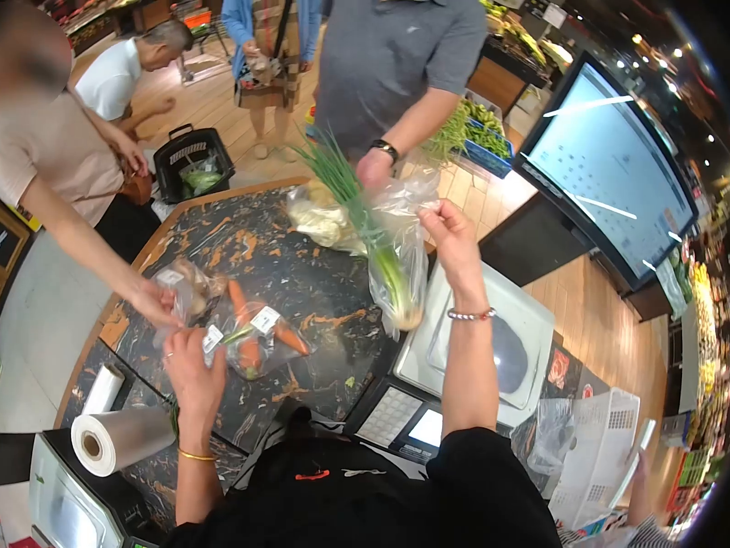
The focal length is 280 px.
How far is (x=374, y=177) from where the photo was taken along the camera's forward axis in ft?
1.58

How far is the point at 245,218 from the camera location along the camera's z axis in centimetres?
63.3

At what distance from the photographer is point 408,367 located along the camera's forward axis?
1.442 ft

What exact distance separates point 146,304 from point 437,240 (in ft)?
1.47

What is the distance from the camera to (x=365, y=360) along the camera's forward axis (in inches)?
22.82

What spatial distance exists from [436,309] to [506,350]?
0.629 feet

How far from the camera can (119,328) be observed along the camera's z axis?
0.45 m

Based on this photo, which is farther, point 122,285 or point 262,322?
point 262,322

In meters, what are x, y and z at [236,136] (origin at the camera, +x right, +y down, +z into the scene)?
(-0.938, -1.056, 1.778)

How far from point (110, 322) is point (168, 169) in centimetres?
114.3

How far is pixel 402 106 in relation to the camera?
643 millimetres

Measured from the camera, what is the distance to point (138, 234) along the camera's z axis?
115.4 centimetres

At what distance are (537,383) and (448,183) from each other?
6.036 feet

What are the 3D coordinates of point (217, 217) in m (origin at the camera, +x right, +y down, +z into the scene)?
(-0.359, -0.145, 0.614)

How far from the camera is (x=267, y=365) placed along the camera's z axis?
52.1cm

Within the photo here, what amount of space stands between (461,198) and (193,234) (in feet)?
6.18

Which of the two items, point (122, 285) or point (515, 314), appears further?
point (515, 314)

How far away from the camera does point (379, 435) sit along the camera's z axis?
47.2cm

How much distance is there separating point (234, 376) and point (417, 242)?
0.43 meters

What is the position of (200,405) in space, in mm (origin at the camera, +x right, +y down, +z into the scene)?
(-204, 165, 280)

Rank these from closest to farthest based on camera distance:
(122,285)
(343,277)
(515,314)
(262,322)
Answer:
1. (122,285)
2. (262,322)
3. (515,314)
4. (343,277)

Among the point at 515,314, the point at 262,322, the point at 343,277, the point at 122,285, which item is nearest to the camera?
the point at 122,285
